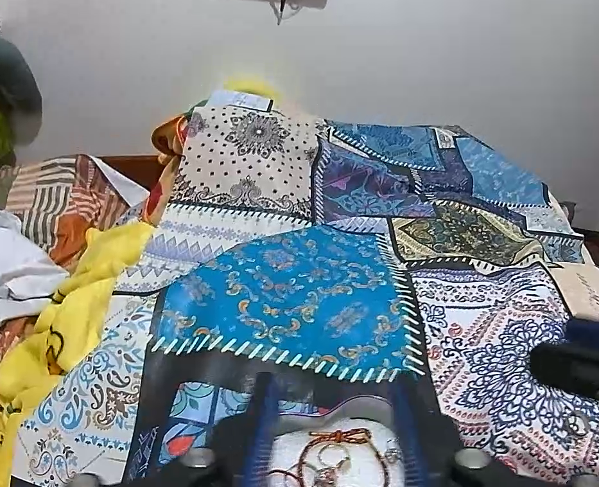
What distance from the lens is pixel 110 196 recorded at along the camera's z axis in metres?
0.88

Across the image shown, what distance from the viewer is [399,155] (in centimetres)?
81.3

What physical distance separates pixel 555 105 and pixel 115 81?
6.174 ft

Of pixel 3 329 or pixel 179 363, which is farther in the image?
pixel 3 329

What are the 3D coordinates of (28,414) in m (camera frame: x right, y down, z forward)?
(-0.228, 0.130, 0.246)

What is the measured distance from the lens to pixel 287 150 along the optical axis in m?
0.64

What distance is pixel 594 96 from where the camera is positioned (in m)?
1.44

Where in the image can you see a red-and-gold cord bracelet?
(336, 439)

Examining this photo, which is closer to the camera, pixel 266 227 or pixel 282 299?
pixel 282 299

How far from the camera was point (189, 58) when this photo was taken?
4.321ft

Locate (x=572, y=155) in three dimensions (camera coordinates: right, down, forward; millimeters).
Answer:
(1369, -489, 1627)

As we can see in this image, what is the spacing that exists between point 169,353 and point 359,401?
145 millimetres

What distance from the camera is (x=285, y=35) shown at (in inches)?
51.40

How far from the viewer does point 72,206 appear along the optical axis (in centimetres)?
81.0

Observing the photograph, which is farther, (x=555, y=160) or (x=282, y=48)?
(x=555, y=160)

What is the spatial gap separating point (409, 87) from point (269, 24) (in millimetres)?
592

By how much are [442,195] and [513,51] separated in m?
1.16

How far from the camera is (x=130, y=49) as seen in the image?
4.128 ft

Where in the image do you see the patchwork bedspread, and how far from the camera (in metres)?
(291, 308), 0.337 metres
